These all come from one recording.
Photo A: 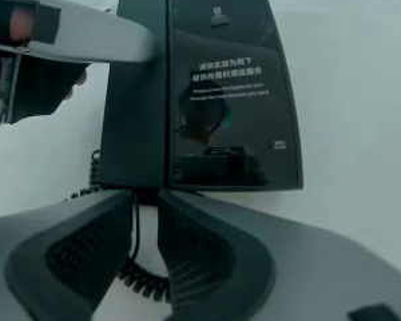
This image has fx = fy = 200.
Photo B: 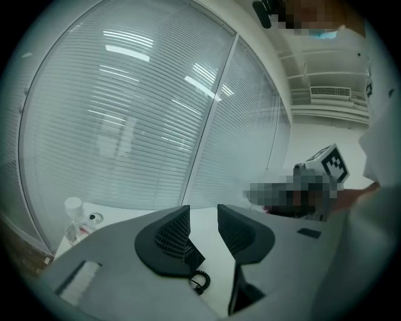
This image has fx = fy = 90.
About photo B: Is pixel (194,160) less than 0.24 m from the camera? no
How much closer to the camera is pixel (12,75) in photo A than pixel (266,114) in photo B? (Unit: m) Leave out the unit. 0.787
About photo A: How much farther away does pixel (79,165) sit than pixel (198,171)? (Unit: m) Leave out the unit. 0.106
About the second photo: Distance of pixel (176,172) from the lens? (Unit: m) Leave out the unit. 0.498
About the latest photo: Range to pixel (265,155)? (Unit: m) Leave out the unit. 1.000
